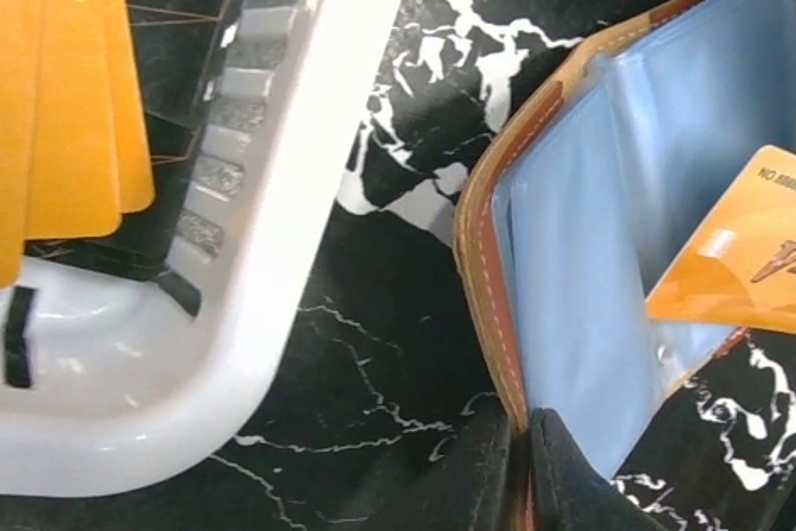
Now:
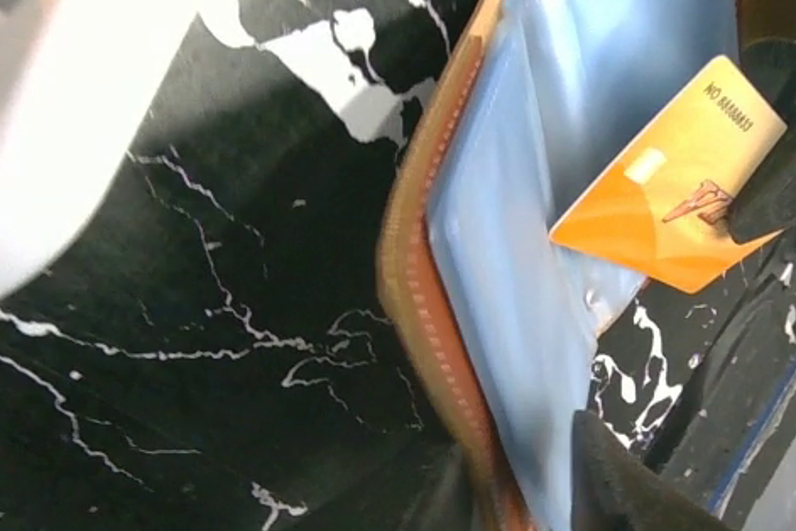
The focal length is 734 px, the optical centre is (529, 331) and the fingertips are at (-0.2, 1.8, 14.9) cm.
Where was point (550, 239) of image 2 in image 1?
[637, 315]
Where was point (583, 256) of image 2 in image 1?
[678, 323]
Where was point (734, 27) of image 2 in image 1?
out of view
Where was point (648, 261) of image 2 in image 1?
[749, 315]
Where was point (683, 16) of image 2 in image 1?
[754, 98]
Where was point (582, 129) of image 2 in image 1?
[661, 213]
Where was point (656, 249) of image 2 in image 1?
[754, 305]
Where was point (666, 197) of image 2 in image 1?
[748, 263]
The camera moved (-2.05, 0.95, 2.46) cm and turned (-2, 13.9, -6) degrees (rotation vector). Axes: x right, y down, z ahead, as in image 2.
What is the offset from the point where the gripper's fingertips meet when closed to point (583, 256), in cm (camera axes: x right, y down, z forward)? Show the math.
Match in image 1: (678, 323)
Lens distortion: small
Without the rotation = (678, 323) rotated by (2, -13.9, 6) degrees = (500, 304)
Shift in x = 500 − 583 = -83 px
Pixels from centre = 500 − 529 = -29 px
Depth = (focal length × move right − pixels from centre × move ahead) / shift = (734 × (-2.05) − (-29) × 2.46) / (-83) = (-1504.7 − (-71.34)) / (-83) = -1433.36 / (-83) = 17.3 cm
Right of the camera = (x − centre x) × depth / focal length = (583 − 529) × 17.3 / 734 = 1.3 cm
Down from the camera = (y − centre y) × depth / focal length = (256 − 331) × 17.3 / 734 = -1.8 cm
Offset = (right, down, depth) − fingertips = (1.3, -1.8, 17.3) − (-0.2, 1.8, 14.9) = (1.5, -3.6, 2.4) cm
Would closing now pinch that exact spot? no
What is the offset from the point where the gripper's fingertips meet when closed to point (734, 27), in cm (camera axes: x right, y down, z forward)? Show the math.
Match in image 1: out of view, so can't triangulate
Estimated depth ≈ 18.9 cm
Right of the camera = (x − centre x) × depth / focal length = (734 − 529) × 18.9 / 734 = 5.3 cm
Down from the camera = (y − centre y) × depth / focal length = (27 − 331) × 18.9 / 734 = -7.8 cm
Offset = (right, down, depth) − fingertips = (5.3, -7.8, 18.9) − (-0.2, 1.8, 14.9) = (5.5, -9.6, 4.0) cm
Would closing now pinch that exact spot? no
